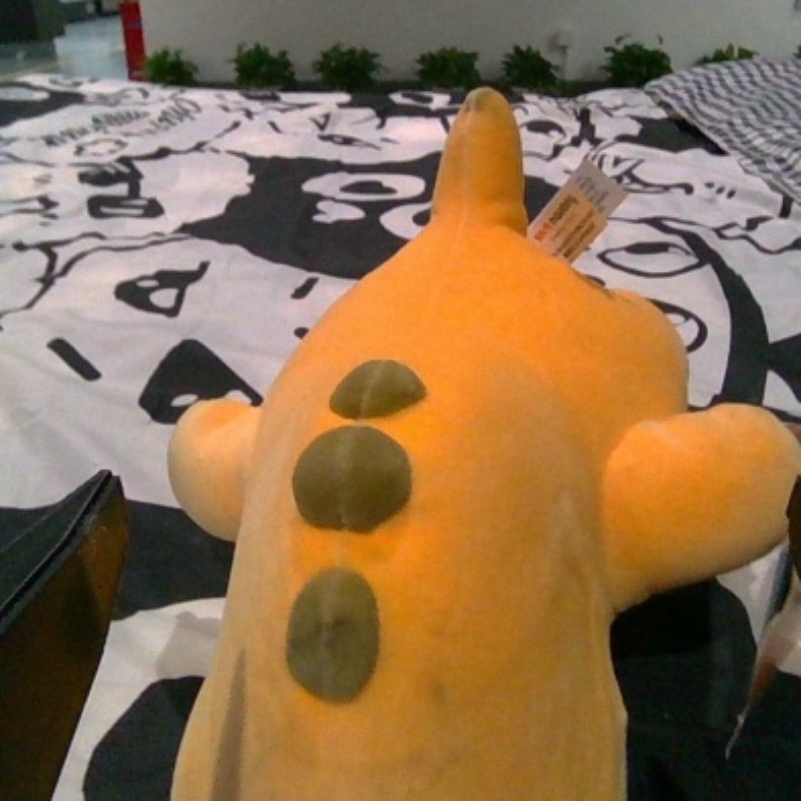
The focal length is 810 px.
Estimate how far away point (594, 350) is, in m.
0.232
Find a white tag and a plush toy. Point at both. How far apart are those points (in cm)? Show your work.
White tag: pixel (576, 212), depth: about 28.6 cm
Plush toy: pixel (472, 470), depth: about 16.2 cm
Difference across the image: about 8.5 cm
Depth difference = 28.6 - 16.2 = 12.4 cm
Total distance = sqrt(difference across the image^2 + depth difference^2) = sqrt(8.5^2 + 12.4^2) = 15.0 cm
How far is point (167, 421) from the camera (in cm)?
40.3
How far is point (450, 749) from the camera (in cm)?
13.2
